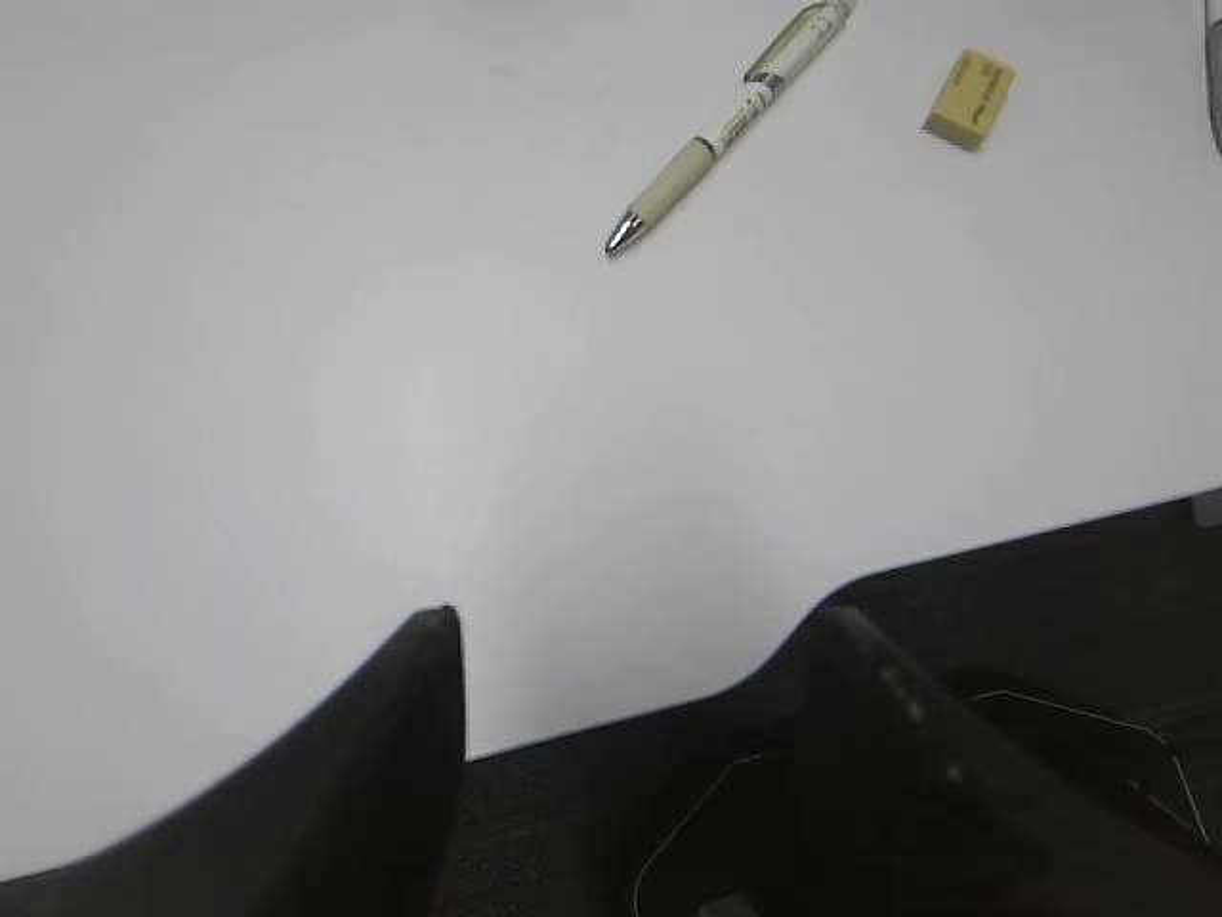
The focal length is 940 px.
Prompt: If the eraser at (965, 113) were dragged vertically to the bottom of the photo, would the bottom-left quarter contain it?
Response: no

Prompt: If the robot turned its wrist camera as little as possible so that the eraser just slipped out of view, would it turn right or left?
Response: left

